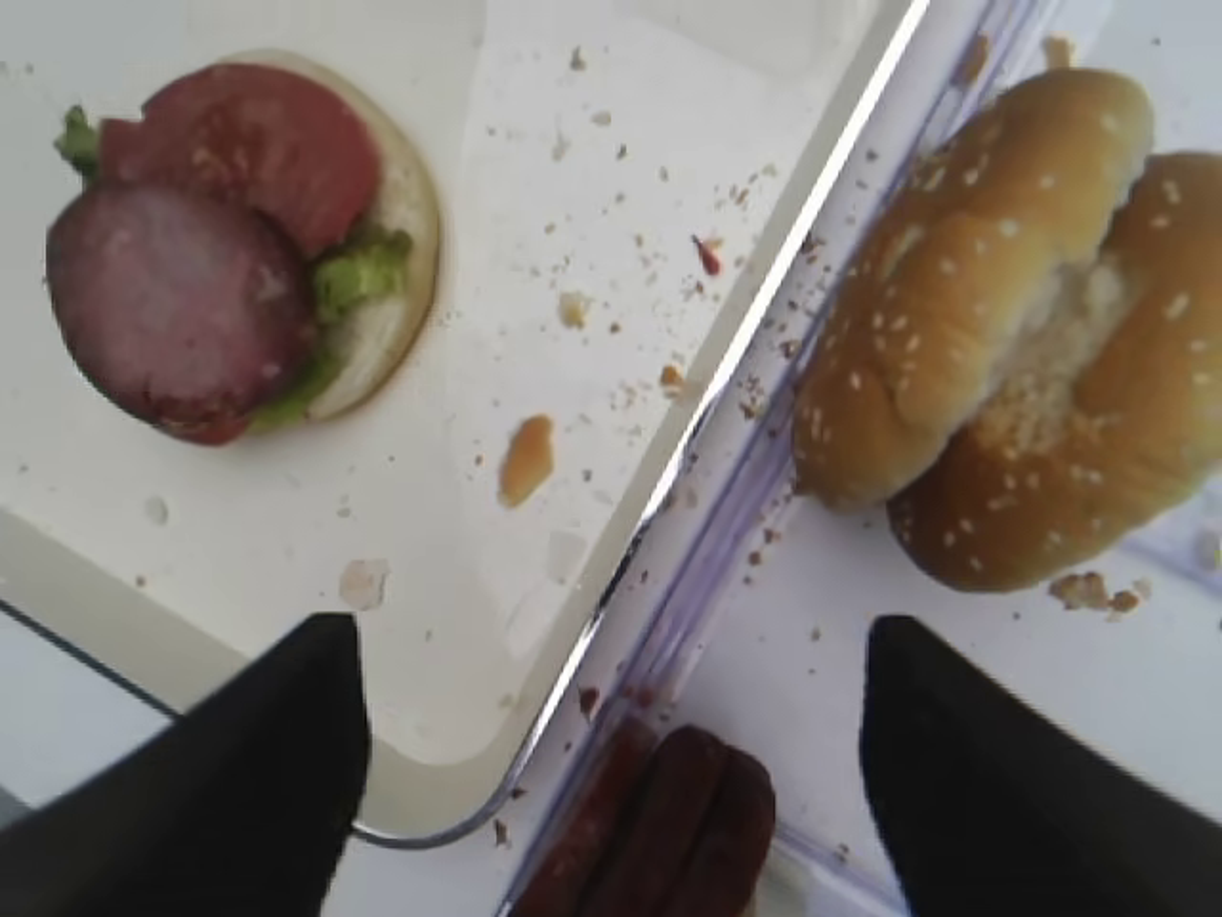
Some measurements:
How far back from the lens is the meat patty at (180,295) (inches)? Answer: 8.1 inches
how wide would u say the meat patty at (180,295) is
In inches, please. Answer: 2.4 inches
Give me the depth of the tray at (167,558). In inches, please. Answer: 9.8 inches
